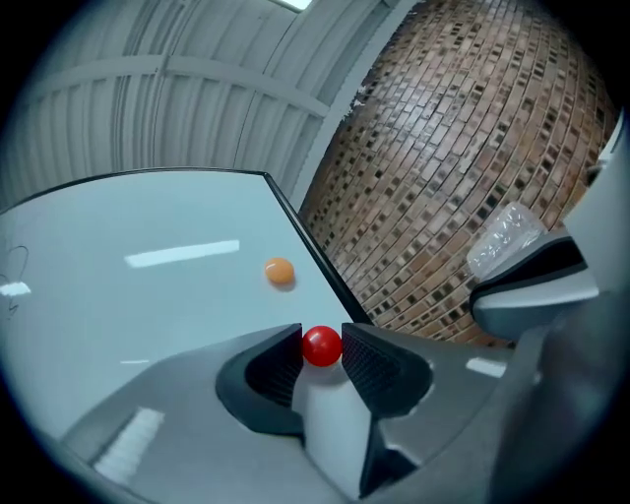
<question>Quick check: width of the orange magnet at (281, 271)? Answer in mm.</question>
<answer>28</answer>
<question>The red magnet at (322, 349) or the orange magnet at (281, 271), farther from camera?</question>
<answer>orange magnet</answer>
